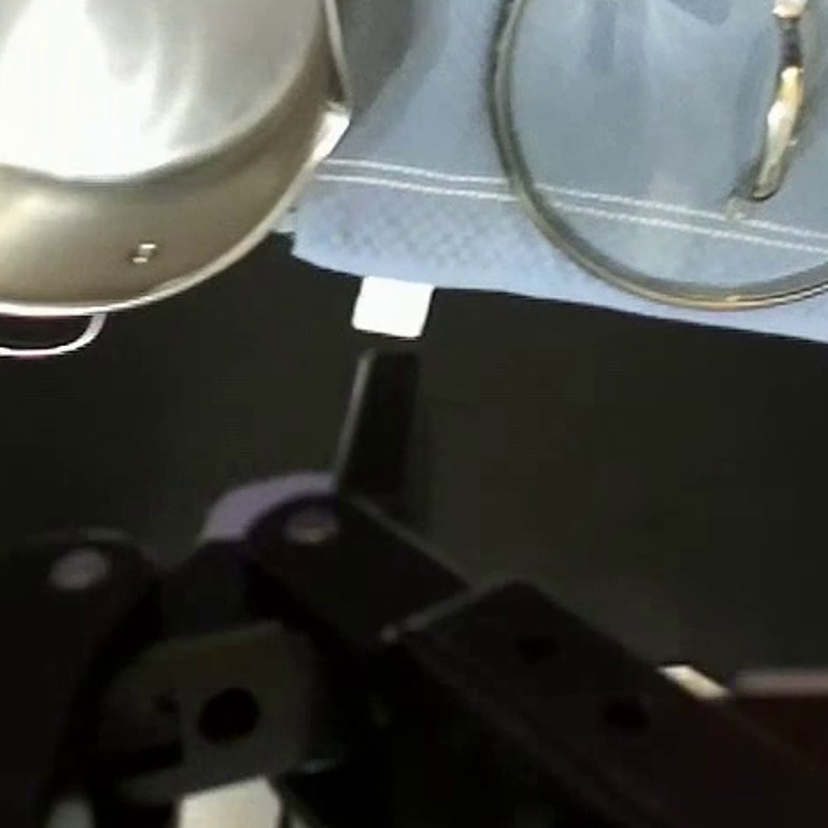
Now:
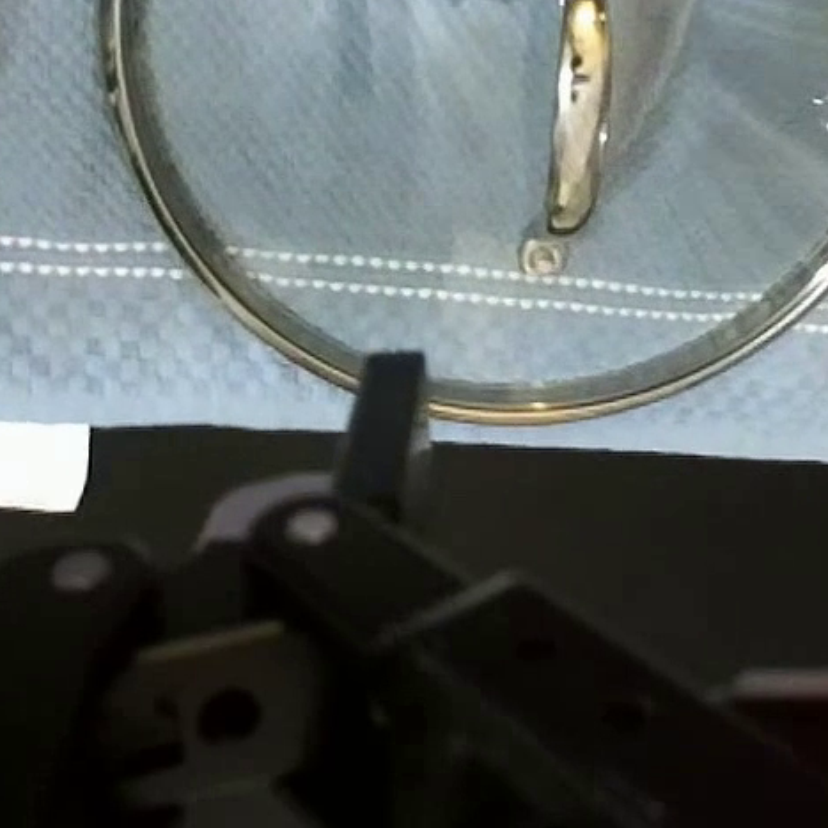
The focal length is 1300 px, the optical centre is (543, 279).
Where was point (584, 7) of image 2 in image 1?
[790, 70]
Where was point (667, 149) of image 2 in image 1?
[820, 145]
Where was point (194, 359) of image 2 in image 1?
[505, 250]
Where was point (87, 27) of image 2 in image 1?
[481, 50]
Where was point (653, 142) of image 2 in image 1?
[811, 140]
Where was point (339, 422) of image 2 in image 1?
[589, 298]
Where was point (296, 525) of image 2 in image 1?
on the gripper
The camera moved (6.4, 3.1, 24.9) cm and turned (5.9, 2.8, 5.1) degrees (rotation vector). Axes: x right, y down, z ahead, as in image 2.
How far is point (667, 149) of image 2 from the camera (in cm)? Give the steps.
In image 1: (820, 145)
Lens distortion: small
Corrected for the turn = (820, 145) rotated by (-5.9, -2.8, -5.1) degrees = (746, 259)
Disparity in y = 259 - 149 = 110 px
Pixels from centre = 259 - 279 = -20 px
Depth = (focal length × move down - pixels from centre × move ahead) / disparity = (1300 × 3.1 - (-20) × 24.9) / 110 = (4030 - (-498)) / 110 = 4528 / 110 = 41.2 cm
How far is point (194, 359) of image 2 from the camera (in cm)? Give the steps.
In image 1: (505, 250)
Lens distortion: small
Corrected for the turn = (505, 250) rotated by (-5.9, -2.8, -5.1) degrees = (445, 390)
Disparity in x = 445 - 194 = 251 px
Pixels from centre = 445 - 543 = -98 px
Depth = (focal length × move right - pixels from centre × move ahead) / disparity = (1300 × 6.4 - (-98) × 24.9) / 251 = (8320 - (-2440.2)) / 251 = 10760.2 / 251 = 42.9 cm
